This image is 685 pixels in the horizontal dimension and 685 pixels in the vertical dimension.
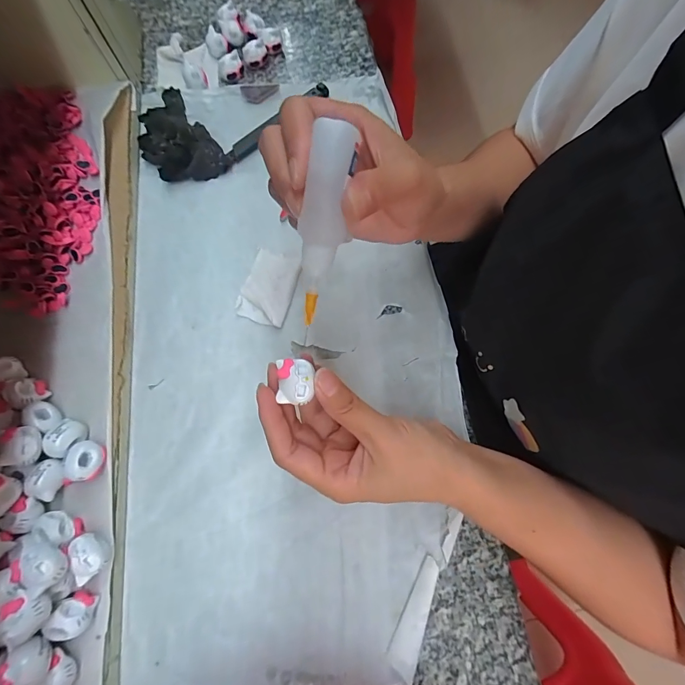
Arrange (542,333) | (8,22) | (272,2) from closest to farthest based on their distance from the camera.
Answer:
1. (542,333)
2. (8,22)
3. (272,2)

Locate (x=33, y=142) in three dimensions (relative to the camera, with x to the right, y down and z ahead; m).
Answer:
(-0.277, -0.179, 0.326)

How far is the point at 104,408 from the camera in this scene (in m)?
0.267

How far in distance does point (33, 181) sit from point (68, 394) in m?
0.182

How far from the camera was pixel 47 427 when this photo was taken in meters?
0.249

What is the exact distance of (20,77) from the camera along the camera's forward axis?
1.333 feet

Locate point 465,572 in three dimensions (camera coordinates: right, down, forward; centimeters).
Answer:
(8.3, 15.6, 24.7)

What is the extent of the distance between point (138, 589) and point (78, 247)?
0.266 m

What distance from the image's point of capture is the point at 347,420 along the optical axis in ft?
0.650

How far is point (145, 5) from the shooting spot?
427 mm

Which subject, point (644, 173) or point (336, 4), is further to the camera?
point (336, 4)

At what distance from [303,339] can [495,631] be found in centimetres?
23.8

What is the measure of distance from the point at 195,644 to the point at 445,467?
201mm

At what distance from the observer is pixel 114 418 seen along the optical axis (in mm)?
267

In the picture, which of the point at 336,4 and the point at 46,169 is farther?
the point at 336,4

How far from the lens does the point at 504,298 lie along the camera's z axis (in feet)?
0.792

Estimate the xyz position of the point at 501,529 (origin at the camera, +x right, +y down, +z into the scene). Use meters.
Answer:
(0.097, 0.114, 0.222)

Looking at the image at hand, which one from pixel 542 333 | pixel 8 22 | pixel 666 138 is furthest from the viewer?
pixel 8 22

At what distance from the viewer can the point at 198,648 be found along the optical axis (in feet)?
0.770

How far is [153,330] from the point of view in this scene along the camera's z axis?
0.301m

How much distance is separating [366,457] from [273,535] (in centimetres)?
10.8

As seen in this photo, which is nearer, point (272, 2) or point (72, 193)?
point (72, 193)

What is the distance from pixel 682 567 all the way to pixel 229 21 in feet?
1.973
